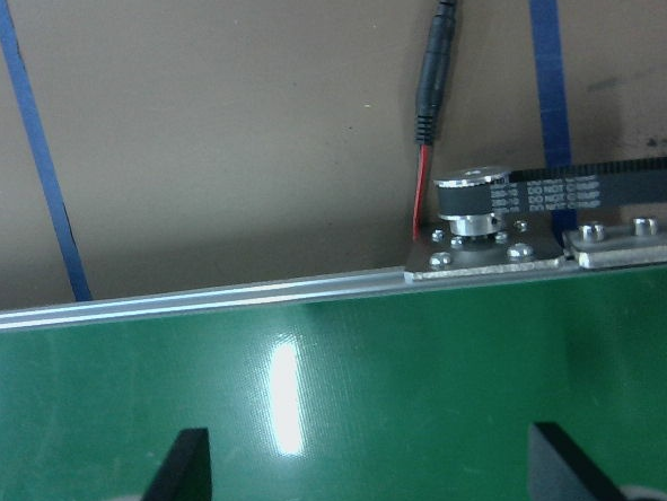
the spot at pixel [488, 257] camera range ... 16.8 centimeters
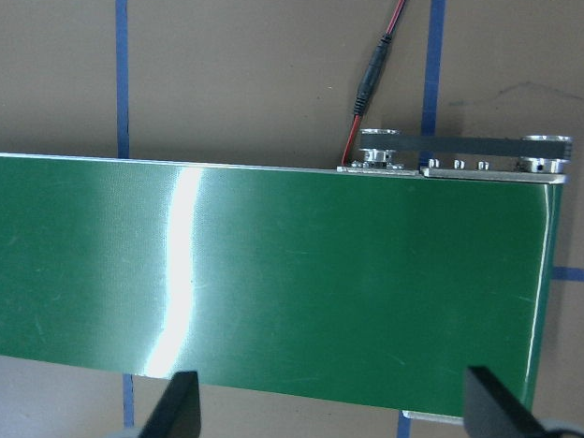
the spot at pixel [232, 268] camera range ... 28.3 centimeters
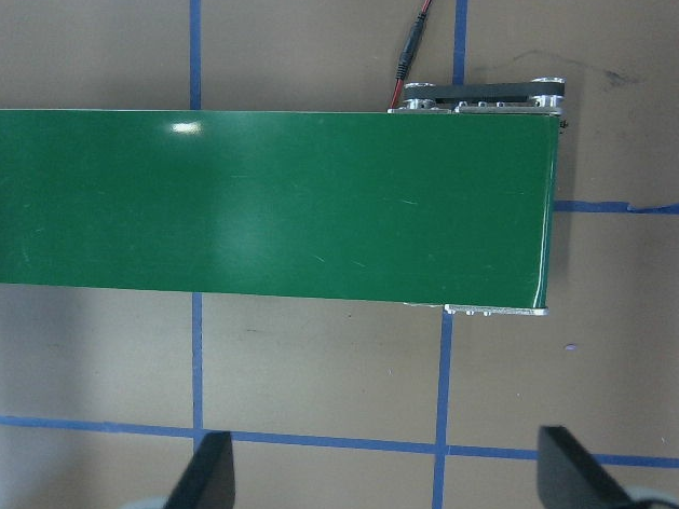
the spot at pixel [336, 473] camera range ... 49.9 centimeters
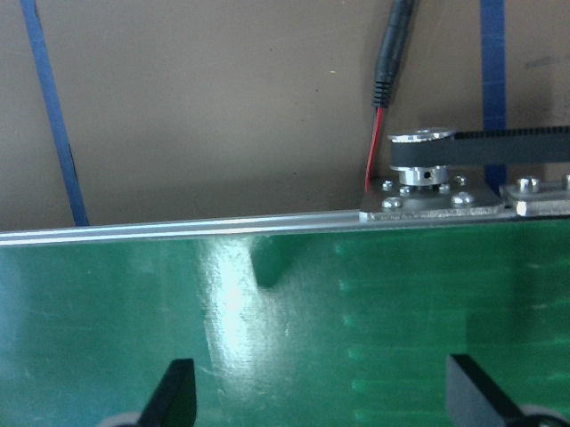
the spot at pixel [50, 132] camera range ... 25.2 centimeters
